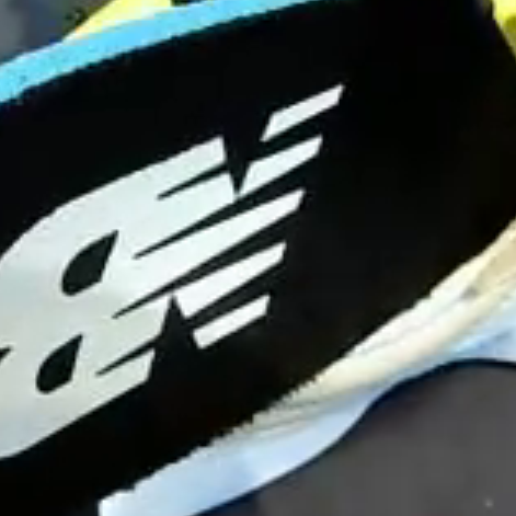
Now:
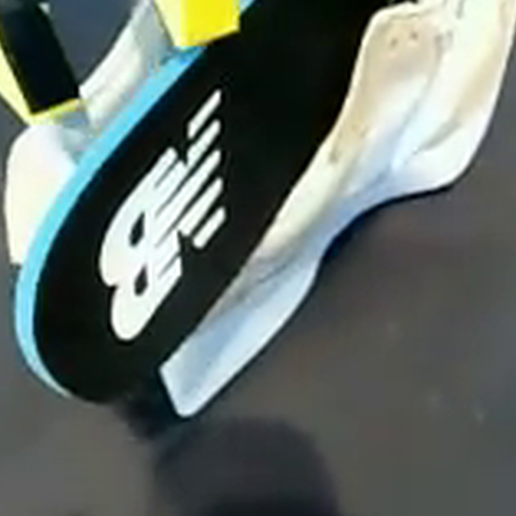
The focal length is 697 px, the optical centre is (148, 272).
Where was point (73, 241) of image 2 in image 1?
moved
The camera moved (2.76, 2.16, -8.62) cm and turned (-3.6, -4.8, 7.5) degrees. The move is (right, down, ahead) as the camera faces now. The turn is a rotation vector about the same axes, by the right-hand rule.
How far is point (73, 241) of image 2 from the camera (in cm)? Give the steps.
In image 1: it moved, so can't triangulate
Estimated depth ≈ 15.0 cm
